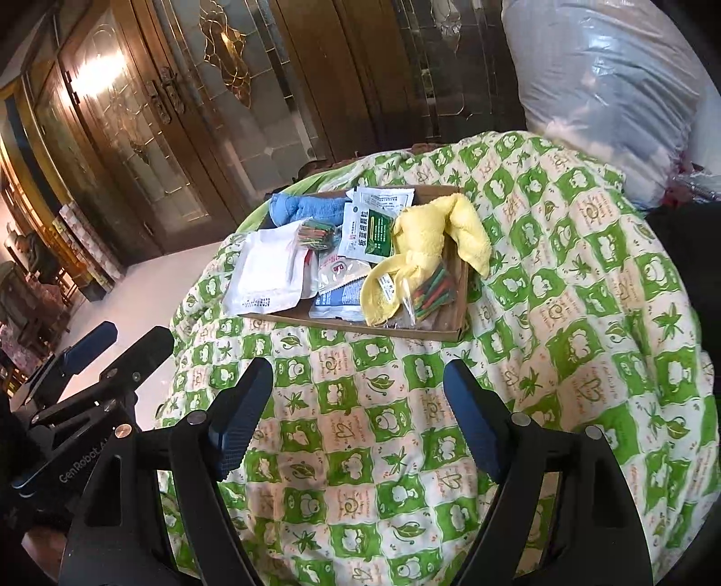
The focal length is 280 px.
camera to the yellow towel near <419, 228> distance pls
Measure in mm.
roughly 283 millimetres

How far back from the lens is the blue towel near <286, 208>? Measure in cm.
roughly 37.7 centimetres

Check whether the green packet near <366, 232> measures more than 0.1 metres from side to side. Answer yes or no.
no

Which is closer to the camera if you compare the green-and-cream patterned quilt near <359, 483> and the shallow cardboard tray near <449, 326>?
the green-and-cream patterned quilt

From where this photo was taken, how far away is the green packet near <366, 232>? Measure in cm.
roughly 31.9 centimetres

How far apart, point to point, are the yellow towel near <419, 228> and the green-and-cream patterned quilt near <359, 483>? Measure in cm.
roughly 25.9 centimetres

